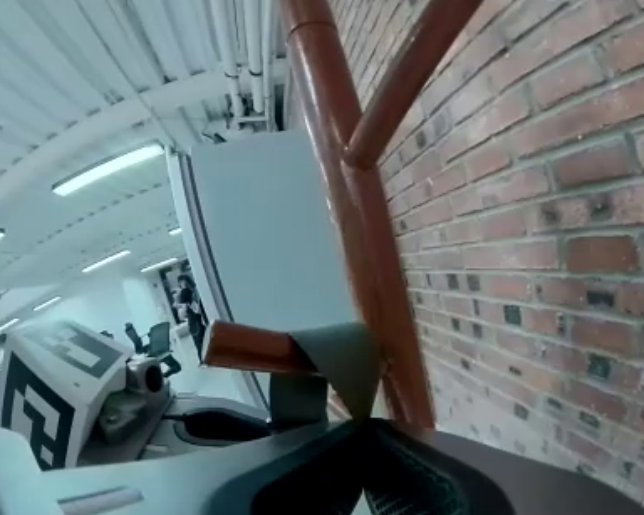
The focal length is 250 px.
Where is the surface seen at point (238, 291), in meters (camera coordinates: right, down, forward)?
(-0.224, 0.085, 0.676)

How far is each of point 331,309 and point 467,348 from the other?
389 mm

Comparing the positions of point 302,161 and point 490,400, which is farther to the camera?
point 302,161

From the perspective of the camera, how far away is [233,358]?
10.3 cm

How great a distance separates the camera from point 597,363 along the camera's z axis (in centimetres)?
21.0

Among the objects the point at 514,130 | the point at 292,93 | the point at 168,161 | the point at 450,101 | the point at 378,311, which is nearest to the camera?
the point at 378,311

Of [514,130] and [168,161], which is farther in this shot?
[168,161]

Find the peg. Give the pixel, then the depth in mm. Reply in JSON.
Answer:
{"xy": [245, 348], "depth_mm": 105}

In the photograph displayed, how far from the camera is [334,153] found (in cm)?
13.5

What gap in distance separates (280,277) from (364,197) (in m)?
0.587

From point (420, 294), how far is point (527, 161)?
0.513 m

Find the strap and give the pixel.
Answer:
(334, 358)

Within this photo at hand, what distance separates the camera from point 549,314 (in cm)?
29.9

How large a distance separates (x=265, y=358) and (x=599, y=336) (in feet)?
1.393

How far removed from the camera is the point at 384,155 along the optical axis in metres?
0.745

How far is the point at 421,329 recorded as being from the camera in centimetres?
77.4

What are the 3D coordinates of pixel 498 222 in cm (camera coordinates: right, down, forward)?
(30.8, -7.4, 38.3)

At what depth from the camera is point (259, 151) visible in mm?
709

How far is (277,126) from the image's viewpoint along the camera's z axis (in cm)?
265.4
